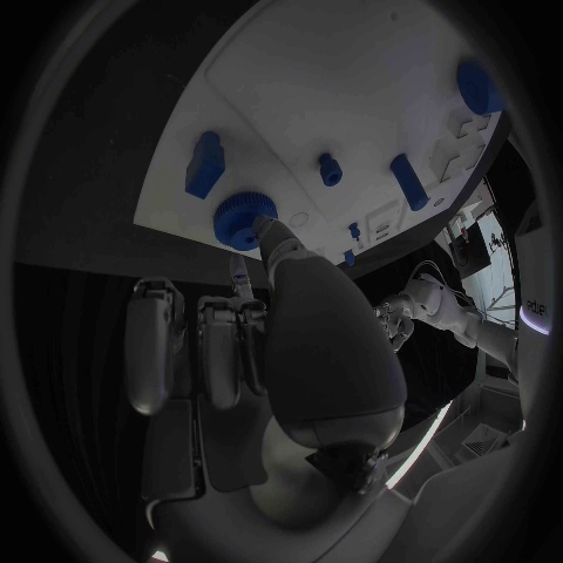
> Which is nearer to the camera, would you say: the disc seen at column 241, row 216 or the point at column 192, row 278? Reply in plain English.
Weighing the disc seen at column 241, row 216 against the point at column 192, row 278 for camera distance, the nearer is the disc seen at column 241, row 216.
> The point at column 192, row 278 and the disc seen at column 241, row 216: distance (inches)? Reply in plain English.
From the point at column 192, row 278 to the disc seen at column 241, row 216 it is 6.6 in.
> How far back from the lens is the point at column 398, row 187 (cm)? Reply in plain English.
In this image, the depth of the point at column 398, row 187 is roughly 14.5 cm.
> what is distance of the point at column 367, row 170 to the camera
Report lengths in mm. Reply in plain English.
Measured from the camera, the point at column 367, row 170 is 104 mm away.
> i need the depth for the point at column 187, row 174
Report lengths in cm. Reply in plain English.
The point at column 187, row 174 sits 7.3 cm from the camera.
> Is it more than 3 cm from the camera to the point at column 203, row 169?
Yes.
